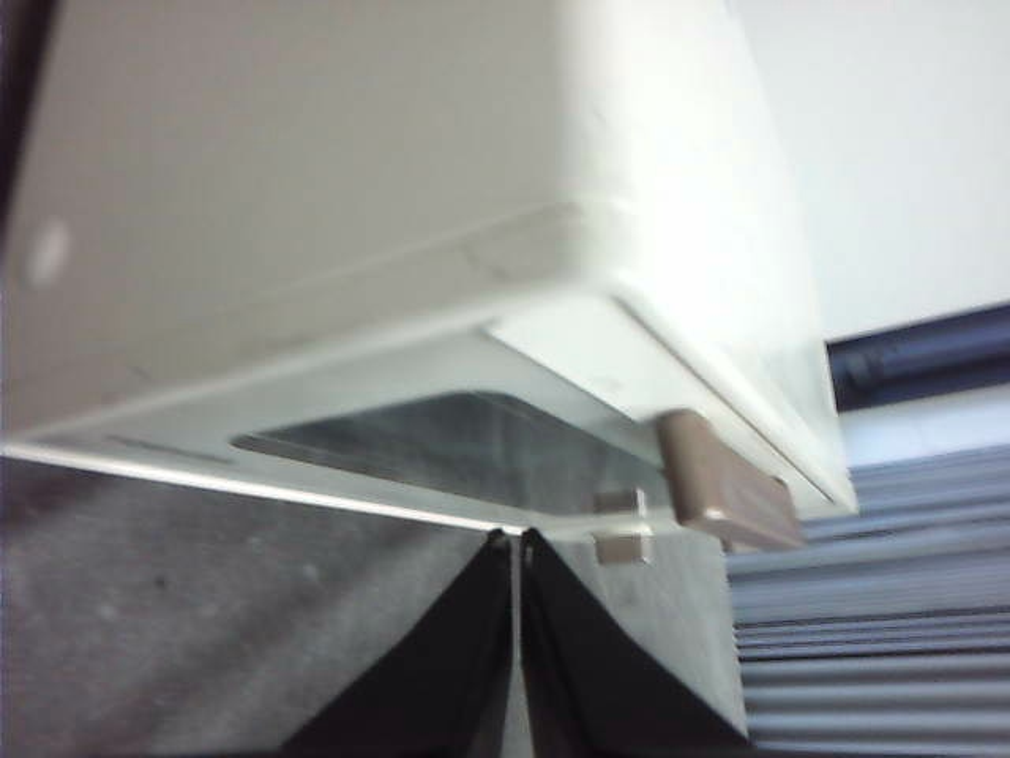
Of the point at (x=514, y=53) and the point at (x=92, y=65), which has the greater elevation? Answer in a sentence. Of the point at (x=514, y=53) and the point at (x=92, y=65), the point at (x=514, y=53) is higher.
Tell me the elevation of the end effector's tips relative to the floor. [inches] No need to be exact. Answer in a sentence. To bring its tips level with the floor, the hand must descend 7 in.
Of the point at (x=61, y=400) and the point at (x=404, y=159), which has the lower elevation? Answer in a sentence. The one that's lower is the point at (x=61, y=400).
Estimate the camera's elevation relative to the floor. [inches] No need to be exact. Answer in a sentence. The camera is 9 in above the floor.
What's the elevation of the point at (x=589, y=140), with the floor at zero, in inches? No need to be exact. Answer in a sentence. Measured up from the floor, the point at (x=589, y=140) is at 8 in.
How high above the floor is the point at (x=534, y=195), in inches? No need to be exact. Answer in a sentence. Relative to the floor, the height of the point at (x=534, y=195) is 7 in.
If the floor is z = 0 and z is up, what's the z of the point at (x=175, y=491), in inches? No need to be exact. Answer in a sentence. Measured up from the floor, the point at (x=175, y=491) is at 0 in.
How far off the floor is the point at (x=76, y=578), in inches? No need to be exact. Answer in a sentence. Relative to the floor, the height of the point at (x=76, y=578) is 0 in.
